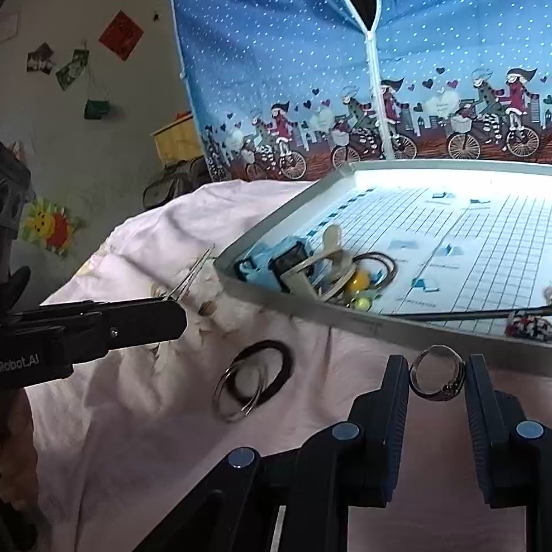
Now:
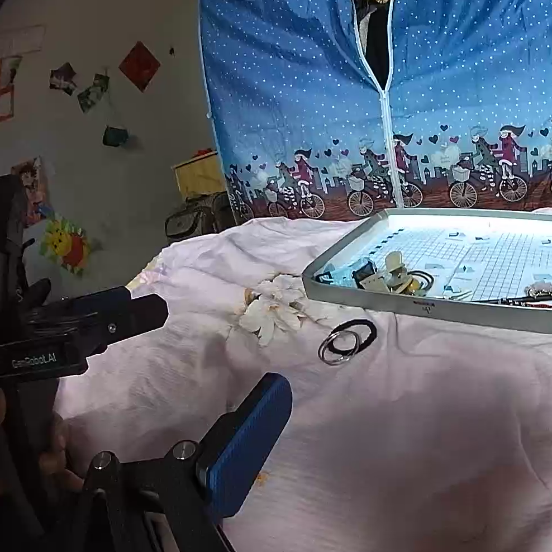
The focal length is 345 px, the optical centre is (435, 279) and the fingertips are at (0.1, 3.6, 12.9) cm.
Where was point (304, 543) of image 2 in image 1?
out of view
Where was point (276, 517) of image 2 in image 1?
out of view
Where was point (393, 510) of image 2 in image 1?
out of view
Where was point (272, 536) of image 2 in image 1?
out of view
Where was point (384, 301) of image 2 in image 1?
[311, 311]
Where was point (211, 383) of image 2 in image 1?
[91, 429]
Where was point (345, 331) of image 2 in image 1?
[252, 358]
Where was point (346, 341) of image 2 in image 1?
[251, 377]
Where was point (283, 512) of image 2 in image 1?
out of view
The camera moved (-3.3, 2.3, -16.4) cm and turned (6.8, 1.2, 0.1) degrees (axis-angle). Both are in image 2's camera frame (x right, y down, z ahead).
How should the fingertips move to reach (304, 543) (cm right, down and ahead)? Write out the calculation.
Same point in image 1: out of view, so can't triangulate
Depth by eye ≈ 14.0 cm
Right of the camera ≈ -7.4 cm
Down from the camera ≈ 14.8 cm
Offset = (right, down, depth) - fingertips = (-7.4, 14.8, 14.0) - (0.1, 3.6, 12.9) = (-7.5, 11.2, 1.1) cm
Between the fingers? no
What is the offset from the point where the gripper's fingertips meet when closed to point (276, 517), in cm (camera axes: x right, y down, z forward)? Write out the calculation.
Same point in image 1: out of view, so can't triangulate
Depth by eye ≈ 15.0 cm
Right of the camera ≈ -9.3 cm
Down from the camera ≈ 14.0 cm
Offset = (right, down, depth) - fingertips = (-9.3, 14.0, 15.0) - (0.1, 3.6, 12.9) = (-9.4, 10.4, 2.1) cm
Between the fingers? no
